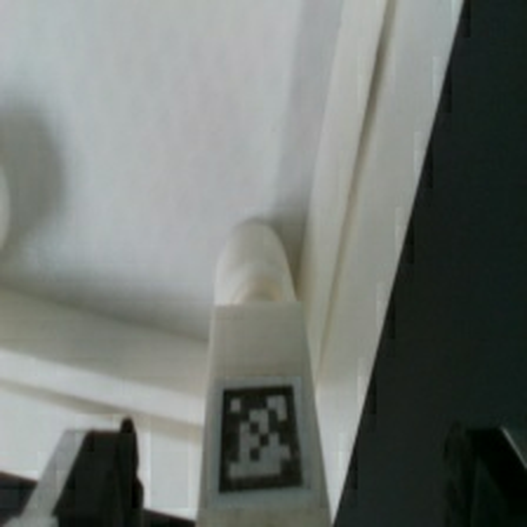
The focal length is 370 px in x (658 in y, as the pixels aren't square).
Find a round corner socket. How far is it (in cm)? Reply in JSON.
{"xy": [252, 267], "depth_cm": 13.5}
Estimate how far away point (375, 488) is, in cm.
19.6
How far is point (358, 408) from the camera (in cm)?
14.9
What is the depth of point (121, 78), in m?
0.140
